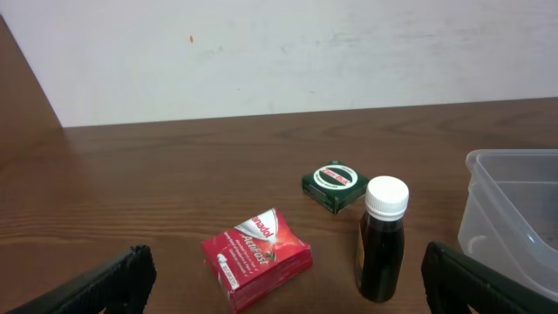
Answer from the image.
<question>Tell me how much farther the gripper must advance to line up with the red box at pixel x=256, y=254. Use centimetres.</question>
<answer>12.5</answer>
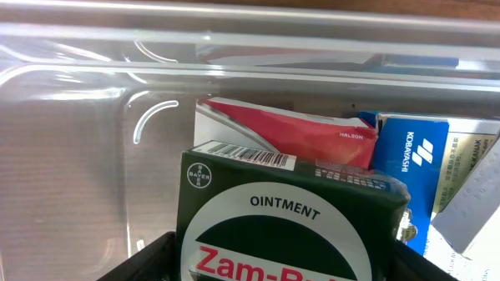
<question>Tell me how much farther the gripper must advance to line up with the container at pixel x=110, y=65. Use centimetres.</question>
<answer>6.6</answer>
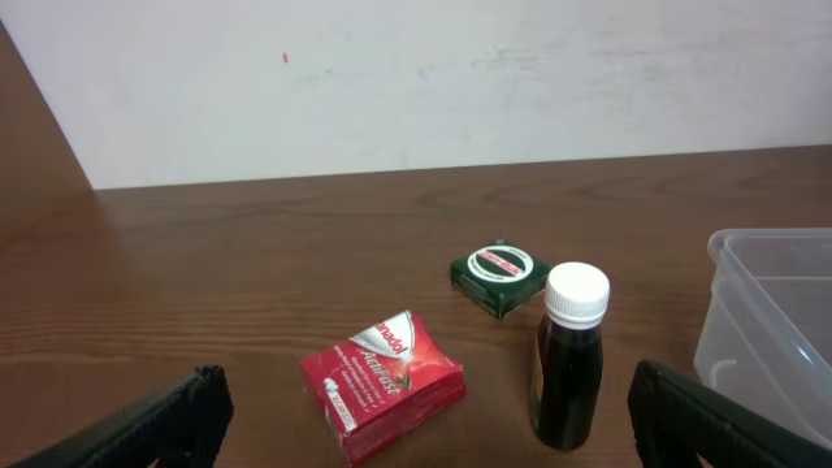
<question>Tell me how much farther the gripper must advance to line up with the small dark bottle. Use centimetres.</question>
<answer>9.4</answer>
